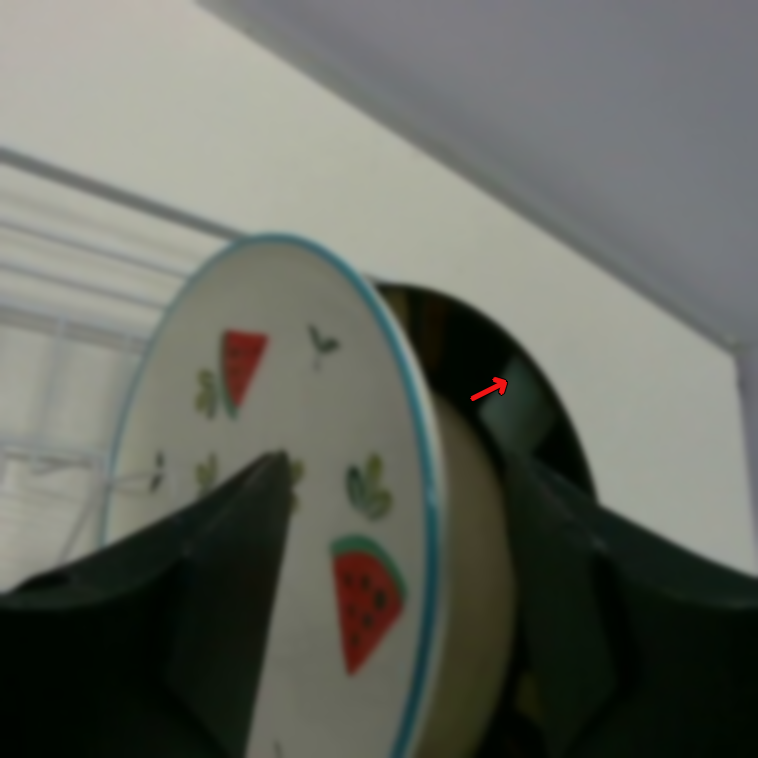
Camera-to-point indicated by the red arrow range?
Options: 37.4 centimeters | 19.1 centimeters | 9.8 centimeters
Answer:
19.1 centimeters
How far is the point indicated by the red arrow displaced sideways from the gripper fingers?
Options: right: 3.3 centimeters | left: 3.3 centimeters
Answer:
right: 3.3 centimeters
